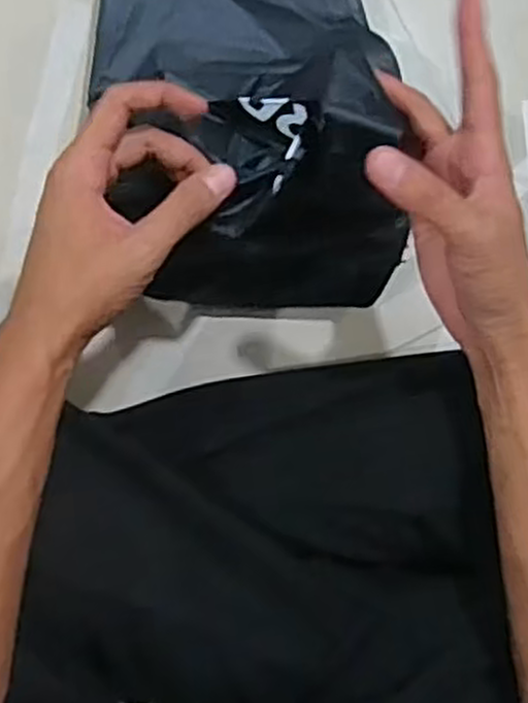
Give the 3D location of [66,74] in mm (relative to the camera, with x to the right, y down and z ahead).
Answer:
(-141, -198, 561)

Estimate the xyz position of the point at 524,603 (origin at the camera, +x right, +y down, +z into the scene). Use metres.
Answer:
(0.125, 0.118, 0.416)

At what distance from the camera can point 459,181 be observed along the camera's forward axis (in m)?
0.414

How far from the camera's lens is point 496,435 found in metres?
0.430

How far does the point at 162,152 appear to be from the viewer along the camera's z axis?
1.395 ft

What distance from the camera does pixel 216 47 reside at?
528mm

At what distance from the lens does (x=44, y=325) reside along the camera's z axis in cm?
39.0

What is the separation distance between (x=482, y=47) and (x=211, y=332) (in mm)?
270

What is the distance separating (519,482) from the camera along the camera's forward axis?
41.8 centimetres

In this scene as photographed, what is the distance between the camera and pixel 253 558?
1.652 ft

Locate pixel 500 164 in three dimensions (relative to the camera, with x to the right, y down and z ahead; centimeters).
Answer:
(12.1, -9.7, 41.0)

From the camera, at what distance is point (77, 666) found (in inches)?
17.85

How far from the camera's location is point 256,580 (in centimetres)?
50.2

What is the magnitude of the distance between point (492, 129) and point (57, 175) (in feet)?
0.719
